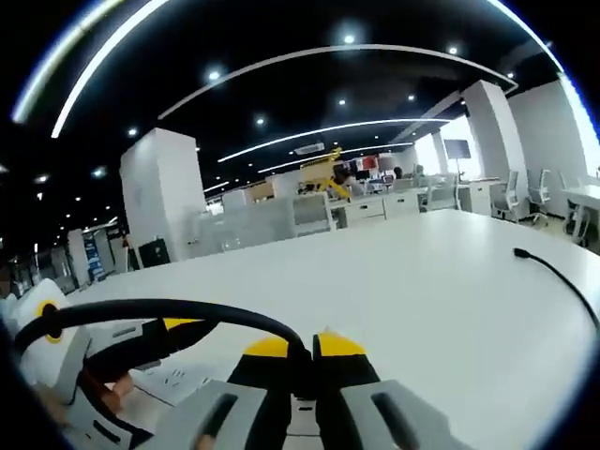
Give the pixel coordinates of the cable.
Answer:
(169, 307)

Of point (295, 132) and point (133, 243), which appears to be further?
point (295, 132)

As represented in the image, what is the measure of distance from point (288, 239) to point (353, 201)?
1.43m

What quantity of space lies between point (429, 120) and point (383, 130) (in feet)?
4.82

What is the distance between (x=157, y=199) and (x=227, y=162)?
3.20 meters

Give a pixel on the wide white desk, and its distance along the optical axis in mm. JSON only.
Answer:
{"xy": [403, 300], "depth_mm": 194}

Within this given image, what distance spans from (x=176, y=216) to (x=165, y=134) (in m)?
1.29

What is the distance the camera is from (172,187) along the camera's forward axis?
2.33 metres

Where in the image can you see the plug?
(301, 367)

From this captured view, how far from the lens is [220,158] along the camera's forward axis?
477.7 centimetres

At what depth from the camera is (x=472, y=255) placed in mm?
228

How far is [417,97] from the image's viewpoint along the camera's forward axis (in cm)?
300.1

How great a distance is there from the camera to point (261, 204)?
0.77 meters

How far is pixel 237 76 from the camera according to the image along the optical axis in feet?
6.50

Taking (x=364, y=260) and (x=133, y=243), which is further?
(x=133, y=243)

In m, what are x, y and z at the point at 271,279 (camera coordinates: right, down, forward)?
(-0.057, 0.076, 0.357)

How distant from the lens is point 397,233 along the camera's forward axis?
461 mm

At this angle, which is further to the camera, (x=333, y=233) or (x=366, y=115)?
(x=366, y=115)

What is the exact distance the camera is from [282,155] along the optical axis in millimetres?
4954

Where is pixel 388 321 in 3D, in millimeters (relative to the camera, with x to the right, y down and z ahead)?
(84, 81, 170)
